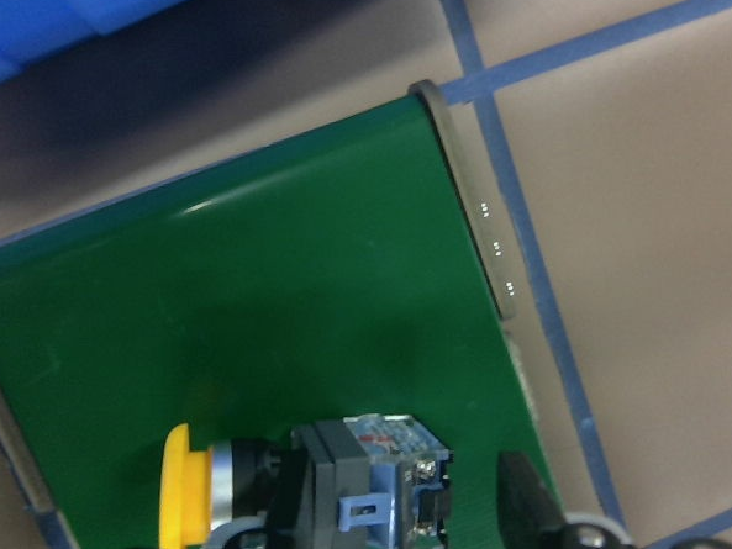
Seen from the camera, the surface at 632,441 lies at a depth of 10.9 inches.
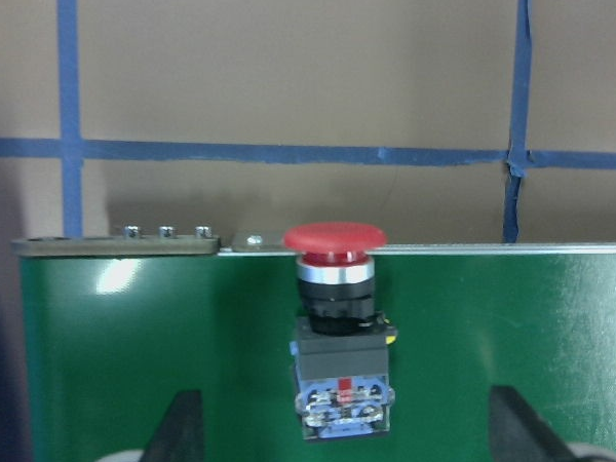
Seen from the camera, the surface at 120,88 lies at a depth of 9.6 inches.
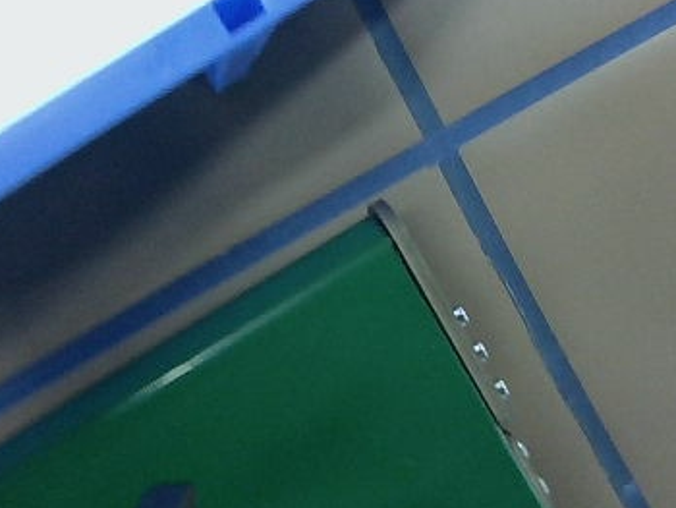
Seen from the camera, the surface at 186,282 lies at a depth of 13.3 inches.
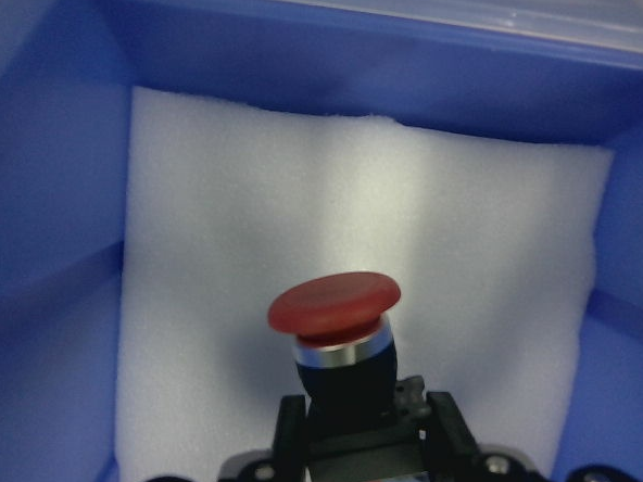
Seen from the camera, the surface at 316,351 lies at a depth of 5.3 inches.
